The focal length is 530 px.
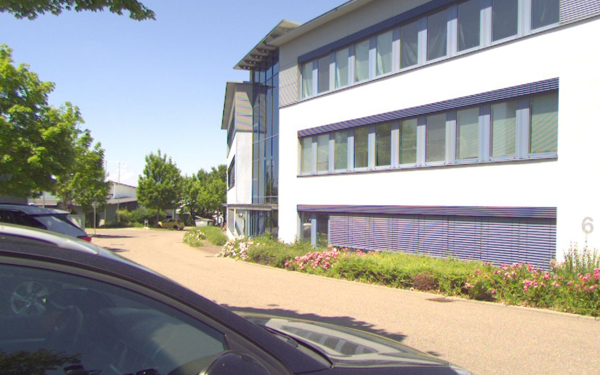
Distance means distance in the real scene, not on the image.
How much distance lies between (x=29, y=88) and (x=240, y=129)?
12.8 meters

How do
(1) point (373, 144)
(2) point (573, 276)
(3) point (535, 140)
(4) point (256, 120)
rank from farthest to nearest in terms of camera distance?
(4) point (256, 120) → (1) point (373, 144) → (3) point (535, 140) → (2) point (573, 276)

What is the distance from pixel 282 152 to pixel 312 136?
7.80 feet

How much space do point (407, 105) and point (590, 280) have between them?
998 centimetres

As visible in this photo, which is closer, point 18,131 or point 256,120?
point 18,131

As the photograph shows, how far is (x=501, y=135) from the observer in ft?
50.0

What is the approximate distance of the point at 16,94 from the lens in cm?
2316

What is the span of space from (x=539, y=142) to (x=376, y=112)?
6.45 meters

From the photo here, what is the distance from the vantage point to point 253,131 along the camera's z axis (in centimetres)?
3280

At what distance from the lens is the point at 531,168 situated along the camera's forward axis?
14.2m

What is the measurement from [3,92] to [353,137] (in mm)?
14998

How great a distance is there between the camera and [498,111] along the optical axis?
15.3m

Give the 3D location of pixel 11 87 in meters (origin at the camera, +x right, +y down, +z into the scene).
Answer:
(-12.80, -4.28, 23.49)

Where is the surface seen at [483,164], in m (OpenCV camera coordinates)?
(5.36, -0.63, 15.45)

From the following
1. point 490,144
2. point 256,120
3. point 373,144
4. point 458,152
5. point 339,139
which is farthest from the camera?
point 256,120

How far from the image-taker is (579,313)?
29.6 feet

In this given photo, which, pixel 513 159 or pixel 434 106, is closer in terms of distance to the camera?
pixel 513 159

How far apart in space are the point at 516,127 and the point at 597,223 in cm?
345

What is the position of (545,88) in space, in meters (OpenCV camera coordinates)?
(6.40, -2.48, 13.95)

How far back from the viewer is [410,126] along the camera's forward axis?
1829cm

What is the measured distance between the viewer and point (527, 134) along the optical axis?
47.5ft

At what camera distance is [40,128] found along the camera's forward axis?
22.8 meters
